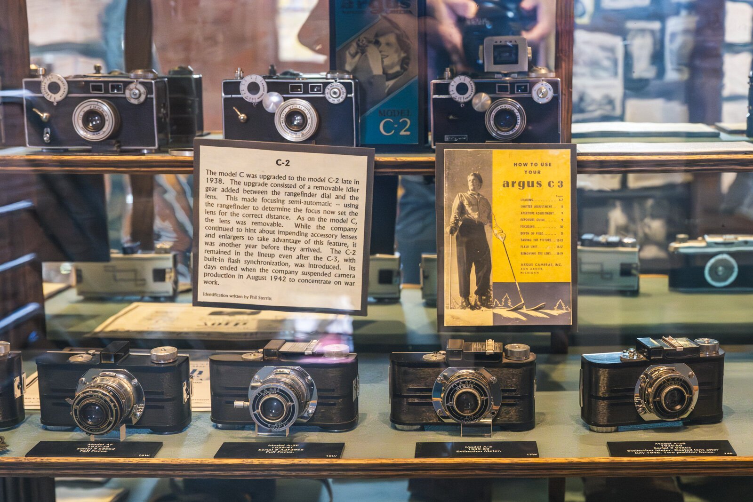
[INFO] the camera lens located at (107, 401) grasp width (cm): 5
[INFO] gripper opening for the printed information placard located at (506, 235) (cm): 12
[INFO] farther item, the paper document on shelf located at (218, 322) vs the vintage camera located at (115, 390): paper document on shelf
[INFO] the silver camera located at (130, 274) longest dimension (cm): 11
